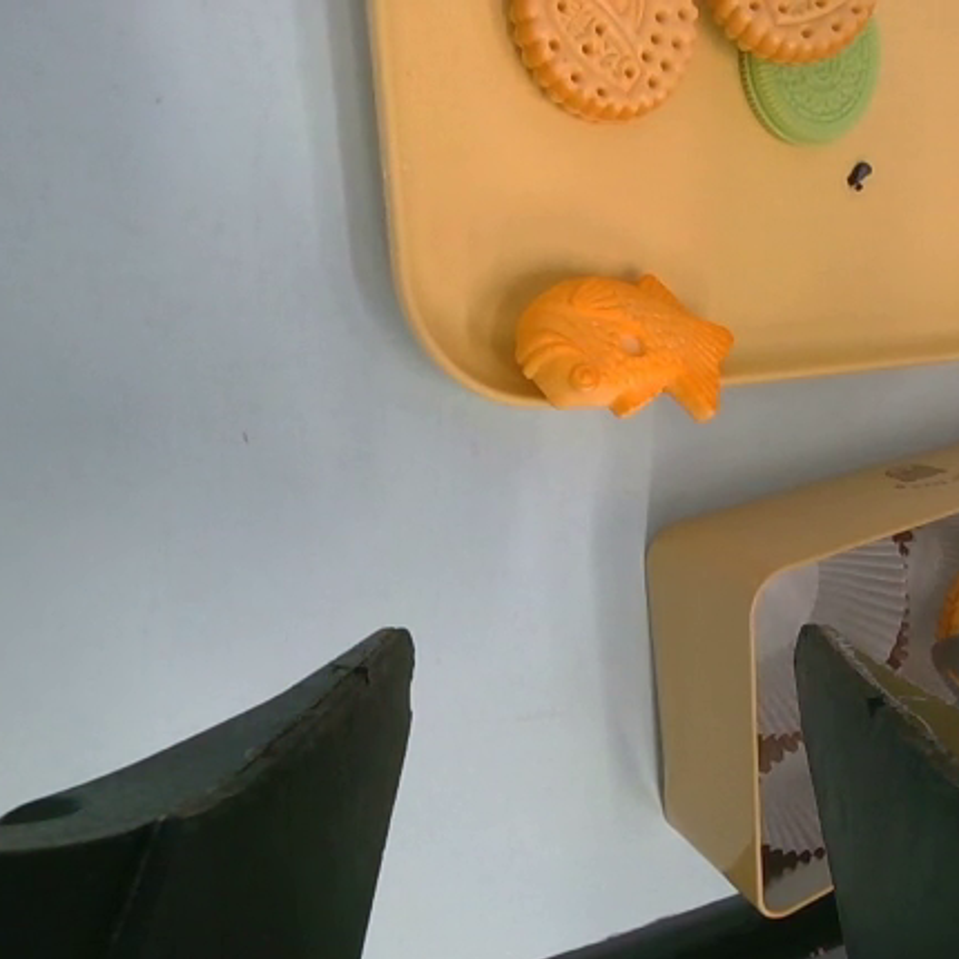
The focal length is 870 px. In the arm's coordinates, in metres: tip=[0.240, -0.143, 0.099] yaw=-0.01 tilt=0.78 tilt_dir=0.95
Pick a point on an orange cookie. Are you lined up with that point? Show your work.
Orange cookie: pixel (607, 56)
Spot straight below the gripper: (431, 531)
Gap right in the image ≈ 0.045 m
Gap up in the image ≈ 0.112 m
Image right, in the arm's axes = (cos(yaw), sin(yaw)) = (cos(-0.01), sin(-0.01)) = (1.000, -0.010)
Image up, in the arm's axes = (-sin(yaw), cos(yaw)) = (0.010, 1.000)
Move = gap right × image right + gap up × image up = 0.045 × (1.000, -0.010) + 0.112 × (0.010, 1.000) = (0.046, 0.112) m
New position = tip + move = (0.240, -0.143) + (0.046, 0.112) = (0.286, -0.031) m
Distance to move = √(0.046² + 0.112²) = 0.121 m
Lined up (within 0.02 m)? 0.121 ≥ 0.02, so no
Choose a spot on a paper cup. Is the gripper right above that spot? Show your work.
Paper cup: pixel (859, 580)
Spot straight below the gripper: (431, 531)
Gap right in the image ≈ 0.131 m
Gap up in the image ≈ -0.029 m
Image right, in the arm's axes = (cos(yaw), sin(yaw)) = (cos(-0.01), sin(-0.01)) = (1.000, -0.010)
Image up, in the arm's axes = (-sin(yaw), cos(yaw)) = (0.010, 1.000)
Move = gap right × image right + gap up × image up = 0.131 × (1.000, -0.010) + (-0.029) × (0.010, 1.000) = (0.131, -0.030) m
New position = tip + move = (0.240, -0.143) + (0.131, -0.030) = (0.371, -0.173) m
Distance to move = √(0.131² + (-0.030)²) = 0.134 m
Lined up (within 0.02 m)? 0.134 ≥ 0.02, so no
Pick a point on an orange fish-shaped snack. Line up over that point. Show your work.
Orange fish-shaped snack: pixel (601, 344)
Spot straight below the gripper: (431, 531)
Gap right in the image ≈ 0.036 m
Gap up in the image ≈ 0.047 m
Image right, in the arm's axes = (cos(yaw), sin(yaw)) = (cos(-0.01), sin(-0.01)) = (1.000, -0.010)
Image up, in the arm's axes = (-sin(yaw), cos(yaw)) = (0.010, 1.000)
Move = gap right × image right + gap up × image up = 0.036 × (1.000, -0.010) + 0.047 × (0.010, 1.000) = (0.036, 0.047) m
New position = tip + move = (0.240, -0.143) + (0.036, 0.047) = (0.276, -0.096) m
Distance to move = √(0.036² + 0.047²) = 0.059 m
Already lined up (within 0.02 m)? 0.059 ≥ 0.02, so no
